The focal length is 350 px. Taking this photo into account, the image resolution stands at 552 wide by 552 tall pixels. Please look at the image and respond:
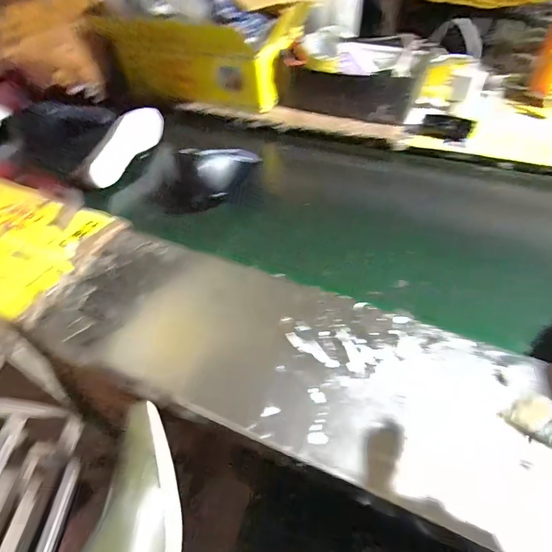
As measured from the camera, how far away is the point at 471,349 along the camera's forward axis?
1.436ft

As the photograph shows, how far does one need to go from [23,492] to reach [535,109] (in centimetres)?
139.2

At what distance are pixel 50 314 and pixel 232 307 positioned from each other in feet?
1.193

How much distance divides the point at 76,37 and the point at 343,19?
3.749 feet

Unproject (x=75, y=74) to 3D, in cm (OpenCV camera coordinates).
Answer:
(-53.8, -54.2, 94.5)

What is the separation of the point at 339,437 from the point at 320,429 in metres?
0.026

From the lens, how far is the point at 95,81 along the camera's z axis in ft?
3.198

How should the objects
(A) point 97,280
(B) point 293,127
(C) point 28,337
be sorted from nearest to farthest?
(C) point 28,337
(A) point 97,280
(B) point 293,127

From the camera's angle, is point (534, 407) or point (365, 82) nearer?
point (534, 407)

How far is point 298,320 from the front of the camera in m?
0.477

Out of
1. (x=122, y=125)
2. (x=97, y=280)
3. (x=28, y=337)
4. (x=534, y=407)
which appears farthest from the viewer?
(x=122, y=125)

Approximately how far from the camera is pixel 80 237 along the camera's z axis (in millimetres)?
595

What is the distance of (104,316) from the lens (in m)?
0.494

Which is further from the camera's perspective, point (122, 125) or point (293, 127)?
point (293, 127)

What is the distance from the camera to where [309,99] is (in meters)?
0.840

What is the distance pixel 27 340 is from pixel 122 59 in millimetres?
822

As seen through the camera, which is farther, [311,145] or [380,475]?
[311,145]

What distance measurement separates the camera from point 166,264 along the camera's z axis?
0.555 m

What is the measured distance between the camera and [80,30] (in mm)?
887

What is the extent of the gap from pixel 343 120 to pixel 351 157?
0.309 ft

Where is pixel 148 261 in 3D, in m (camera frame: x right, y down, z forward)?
(-0.198, -0.023, 0.547)

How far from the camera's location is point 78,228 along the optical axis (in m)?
0.612

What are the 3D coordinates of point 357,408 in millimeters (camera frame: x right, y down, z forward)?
(92, 149, 397)
